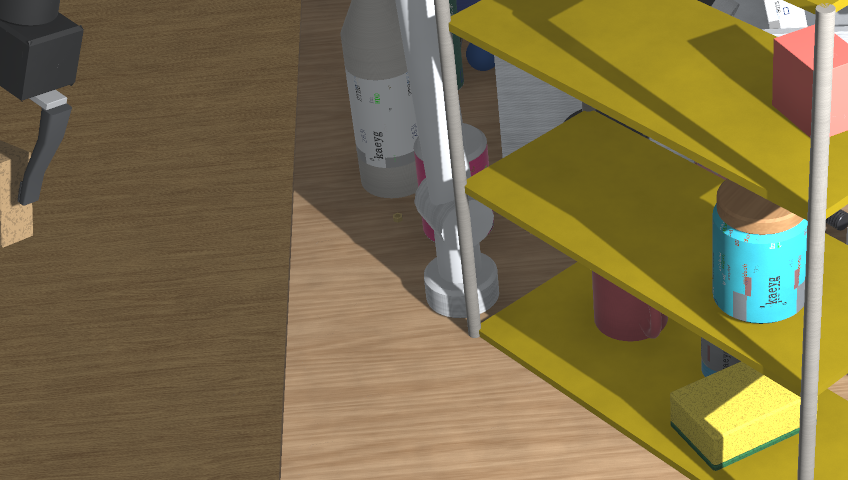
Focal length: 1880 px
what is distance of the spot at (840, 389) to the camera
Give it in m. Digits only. 1.71
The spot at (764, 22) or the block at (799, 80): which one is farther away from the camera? spot at (764, 22)
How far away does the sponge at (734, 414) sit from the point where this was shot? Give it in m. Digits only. 1.63
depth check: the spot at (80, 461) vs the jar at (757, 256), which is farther spot at (80, 461)
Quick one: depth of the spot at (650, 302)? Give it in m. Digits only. 1.56
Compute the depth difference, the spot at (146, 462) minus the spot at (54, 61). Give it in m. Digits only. 1.40
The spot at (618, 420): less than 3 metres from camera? yep
